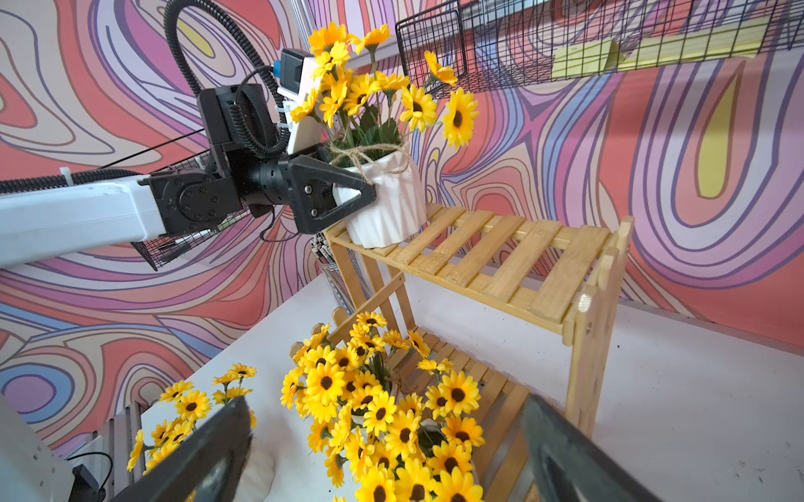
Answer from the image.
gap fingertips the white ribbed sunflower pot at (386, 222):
20.2cm
